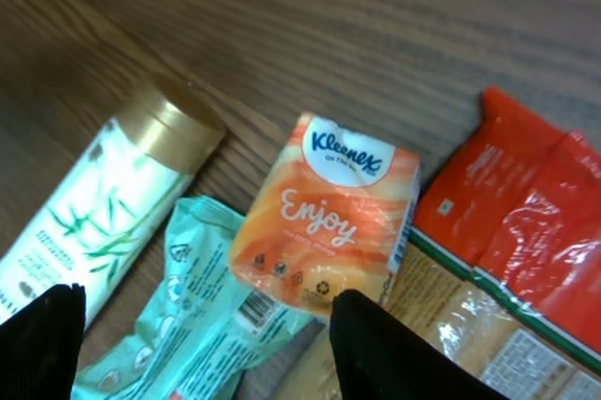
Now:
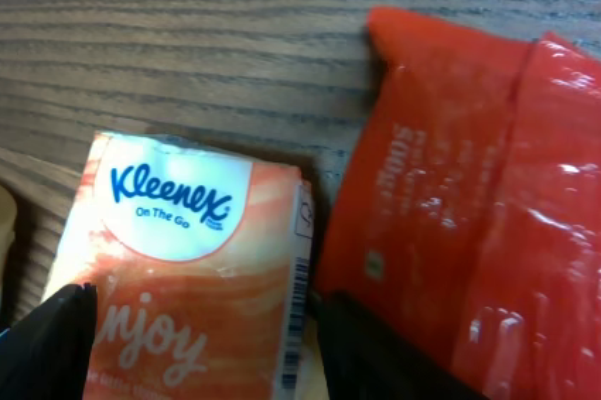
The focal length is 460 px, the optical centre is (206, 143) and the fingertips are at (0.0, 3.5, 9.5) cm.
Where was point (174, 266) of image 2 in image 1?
[343, 189]
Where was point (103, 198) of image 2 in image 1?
[306, 146]
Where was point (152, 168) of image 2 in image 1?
[336, 137]
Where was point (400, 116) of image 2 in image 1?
[491, 141]
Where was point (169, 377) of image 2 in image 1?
[335, 242]
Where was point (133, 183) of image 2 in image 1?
[326, 142]
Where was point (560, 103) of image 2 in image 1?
[570, 163]
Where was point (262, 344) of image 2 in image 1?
[387, 236]
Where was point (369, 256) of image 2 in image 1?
[444, 202]
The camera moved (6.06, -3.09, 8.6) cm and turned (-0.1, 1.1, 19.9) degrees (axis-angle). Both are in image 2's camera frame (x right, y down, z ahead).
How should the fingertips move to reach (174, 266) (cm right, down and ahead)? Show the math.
Match in image 1: (343, 189)
Lens distortion: small
With the camera's turn undone = (343, 189) rotated by (0.1, -1.1, -19.9) degrees = (341, 140)
Disparity in x = 341 - 174 = 167 px
Pixels from centre = 341 - 206 = 135 px
Depth = (focal length · move right - pixels from centre · move ahead) / disparity = (460 · 6.06 - 135 · 8.6) / 167 = (2787.6 - 1161) / 167 = 1626.6 / 167 = 9.7 cm
Right of the camera = (x - centre x) · depth / focal length = (174 - 206) · 9.7 / 460 = -0.7 cm
Down from the camera = (y - centre y) · depth / focal length = (266 - 143) · 9.7 / 460 = 2.6 cm
From the fingertips = (right, down, depth) - fingertips = (-0.7, 2.6, 9.7) - (0.0, 3.5, 9.5) = (-0.7, -0.9, 0.2) cm
Between the fingers? maybe
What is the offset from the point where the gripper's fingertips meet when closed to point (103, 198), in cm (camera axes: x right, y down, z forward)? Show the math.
Match in image 1: (306, 146)
Lens distortion: small
With the camera's turn undone = (306, 146) rotated by (0.1, -1.1, -19.9) degrees = (292, 113)
Disparity in x = 292 - 103 = 189 px
Pixels from centre = 292 - 206 = 86 px
Depth = (focal length · move right - pixels from centre · move ahead) / disparity = (460 · 6.06 - 86 · 8.6) / 189 = (2787.6 - 739.6) / 189 = 2048 / 189 = 10.8 cm
Right of the camera = (x - centre x) · depth / focal length = (103 - 206) · 10.8 / 460 = -2.4 cm
Down from the camera = (y - centre y) · depth / focal length = (198 - 143) · 10.8 / 460 = 1.3 cm
From the fingertips = (right, down, depth) - fingertips = (-2.4, 1.3, 10.8) - (0.0, 3.5, 9.5) = (-2.4, -2.2, 1.3) cm
Between the fingers? no
